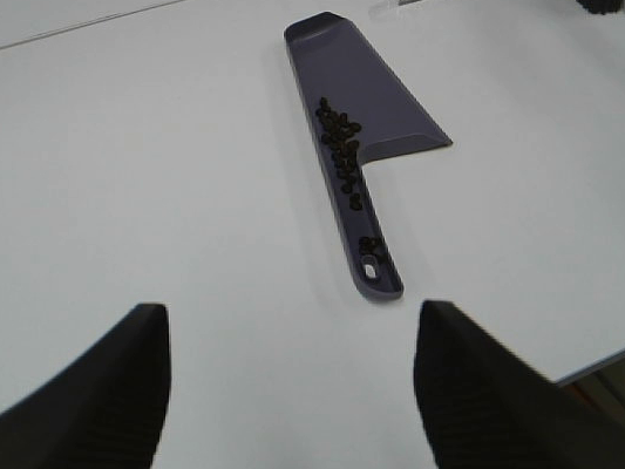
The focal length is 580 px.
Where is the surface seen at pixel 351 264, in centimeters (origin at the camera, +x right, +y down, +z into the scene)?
(2.8, 2.2, 42.8)

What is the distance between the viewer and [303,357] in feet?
1.294

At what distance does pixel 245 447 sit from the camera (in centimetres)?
36.1

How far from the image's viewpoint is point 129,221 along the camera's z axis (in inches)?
18.71

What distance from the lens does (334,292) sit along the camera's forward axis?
423 millimetres

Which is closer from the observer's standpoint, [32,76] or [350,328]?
[350,328]

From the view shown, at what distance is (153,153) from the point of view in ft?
1.717

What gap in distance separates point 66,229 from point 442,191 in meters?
0.311

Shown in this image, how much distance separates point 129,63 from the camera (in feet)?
2.005

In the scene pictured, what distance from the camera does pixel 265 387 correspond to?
0.383 metres

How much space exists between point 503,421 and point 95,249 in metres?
0.426

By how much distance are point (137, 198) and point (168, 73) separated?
17.6cm

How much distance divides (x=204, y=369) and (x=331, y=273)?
11.3 centimetres

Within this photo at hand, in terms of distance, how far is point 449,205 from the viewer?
1.535 ft

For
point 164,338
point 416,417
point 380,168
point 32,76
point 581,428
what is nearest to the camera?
point 581,428

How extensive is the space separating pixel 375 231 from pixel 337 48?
9.62 inches

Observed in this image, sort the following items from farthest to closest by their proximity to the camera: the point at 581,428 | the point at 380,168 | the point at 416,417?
the point at 380,168
the point at 416,417
the point at 581,428

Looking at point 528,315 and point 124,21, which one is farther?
point 124,21

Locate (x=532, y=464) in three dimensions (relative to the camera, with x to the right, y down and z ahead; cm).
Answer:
(2.6, 2.7, 7.3)

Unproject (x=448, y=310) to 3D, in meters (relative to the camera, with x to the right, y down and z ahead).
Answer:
(0.026, 0.014, 0.114)

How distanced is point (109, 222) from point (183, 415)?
0.182 metres

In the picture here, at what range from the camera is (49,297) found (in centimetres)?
43.4

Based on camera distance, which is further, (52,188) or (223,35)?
(223,35)
